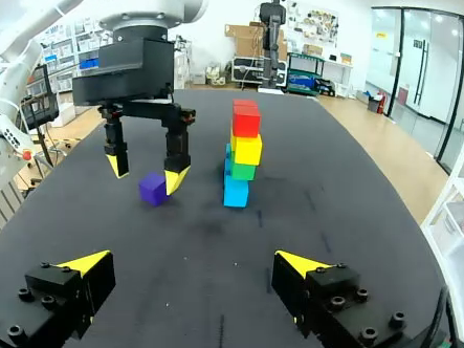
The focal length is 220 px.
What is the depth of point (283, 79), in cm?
356.1
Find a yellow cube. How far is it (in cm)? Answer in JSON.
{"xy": [247, 148], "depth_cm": 25.7}
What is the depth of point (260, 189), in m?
0.324
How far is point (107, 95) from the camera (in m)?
0.176
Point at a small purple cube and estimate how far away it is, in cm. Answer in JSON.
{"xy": [151, 187], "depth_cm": 28.2}
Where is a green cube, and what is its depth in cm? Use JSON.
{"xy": [244, 173], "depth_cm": 27.3}
